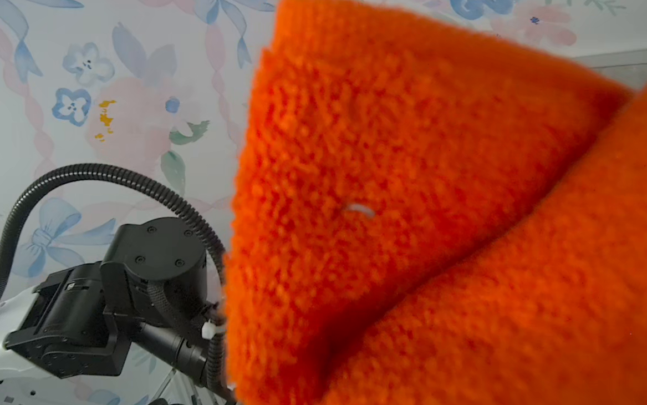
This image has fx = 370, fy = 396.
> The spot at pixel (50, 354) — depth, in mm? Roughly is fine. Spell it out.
three hundred seven millimetres
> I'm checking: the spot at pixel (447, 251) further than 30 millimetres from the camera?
yes
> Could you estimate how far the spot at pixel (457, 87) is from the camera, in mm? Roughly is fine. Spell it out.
fifty-three millimetres
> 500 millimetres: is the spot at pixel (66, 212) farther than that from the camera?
yes
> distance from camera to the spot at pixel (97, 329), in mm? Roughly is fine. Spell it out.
three hundred fifteen millimetres
